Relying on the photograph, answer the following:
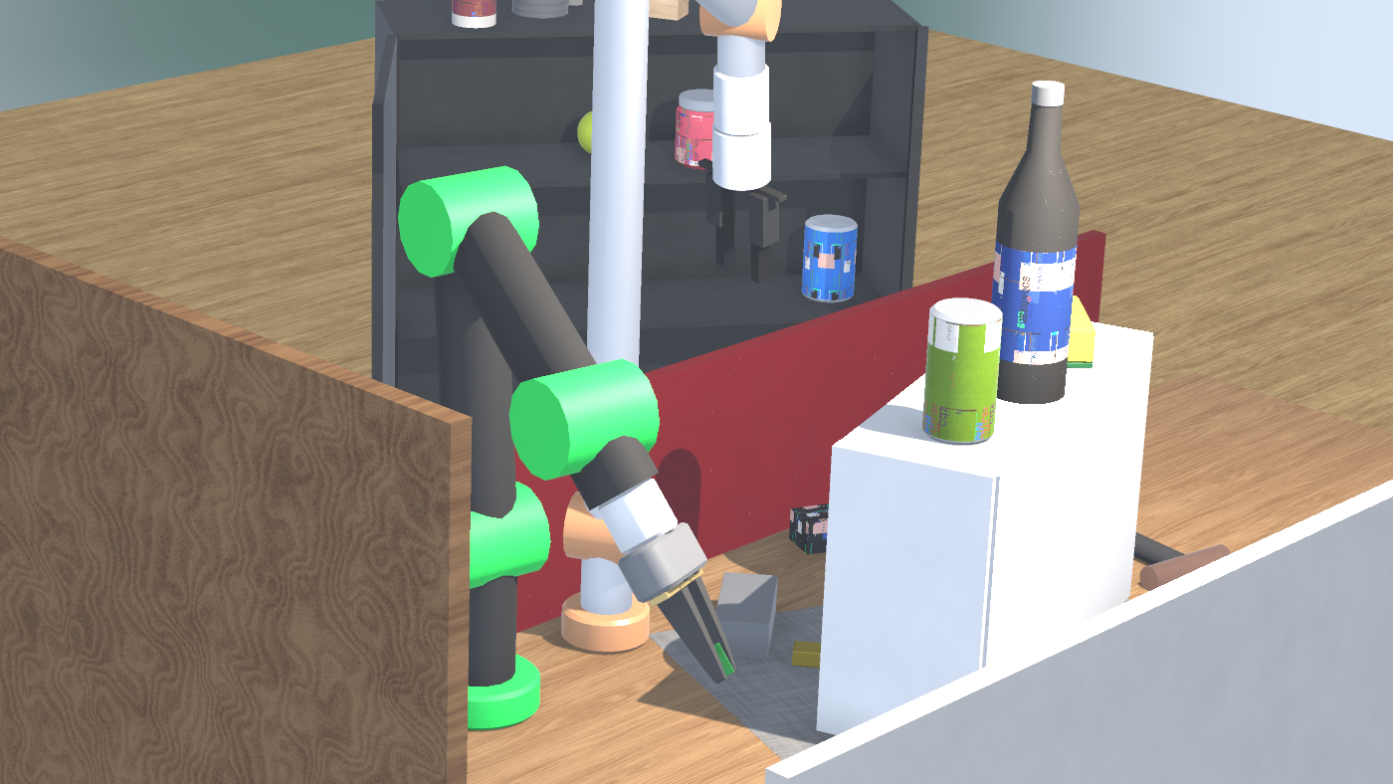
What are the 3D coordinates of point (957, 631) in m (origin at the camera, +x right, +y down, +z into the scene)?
(0.237, 0.217, 2.898)

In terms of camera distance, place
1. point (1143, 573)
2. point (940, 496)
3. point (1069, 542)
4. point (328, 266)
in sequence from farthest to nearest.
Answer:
1. point (328, 266)
2. point (1143, 573)
3. point (1069, 542)
4. point (940, 496)

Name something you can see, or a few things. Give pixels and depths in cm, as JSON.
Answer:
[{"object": "block", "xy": [747, 613], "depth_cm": 314.9}]

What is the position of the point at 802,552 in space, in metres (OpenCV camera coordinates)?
(0.112, 0.171, 3.397)

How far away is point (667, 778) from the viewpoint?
113.81 inches

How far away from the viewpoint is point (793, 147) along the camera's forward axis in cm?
450.4

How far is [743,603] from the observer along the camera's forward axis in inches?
124.85

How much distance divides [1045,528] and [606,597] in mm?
442

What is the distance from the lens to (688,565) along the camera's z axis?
268.7 cm

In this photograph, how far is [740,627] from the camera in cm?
312.9

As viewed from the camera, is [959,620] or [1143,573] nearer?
[959,620]

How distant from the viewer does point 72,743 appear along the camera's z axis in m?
2.636

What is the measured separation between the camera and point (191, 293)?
252.83 inches

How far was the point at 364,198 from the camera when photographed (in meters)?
7.084

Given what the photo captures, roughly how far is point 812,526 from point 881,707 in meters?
0.453

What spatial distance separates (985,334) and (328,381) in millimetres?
785

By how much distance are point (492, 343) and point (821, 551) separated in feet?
2.105

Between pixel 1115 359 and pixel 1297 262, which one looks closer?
pixel 1115 359
